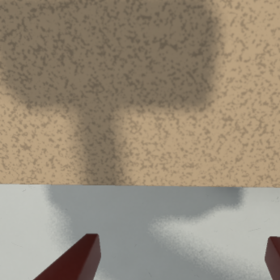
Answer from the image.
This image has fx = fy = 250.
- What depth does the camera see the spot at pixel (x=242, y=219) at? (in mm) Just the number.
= 181
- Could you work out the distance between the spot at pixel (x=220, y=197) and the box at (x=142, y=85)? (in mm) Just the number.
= 129
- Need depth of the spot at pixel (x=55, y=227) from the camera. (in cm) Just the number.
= 20.7
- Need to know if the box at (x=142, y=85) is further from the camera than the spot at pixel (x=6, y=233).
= no
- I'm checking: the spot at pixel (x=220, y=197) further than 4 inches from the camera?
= yes
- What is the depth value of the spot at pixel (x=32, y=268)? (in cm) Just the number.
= 22.9
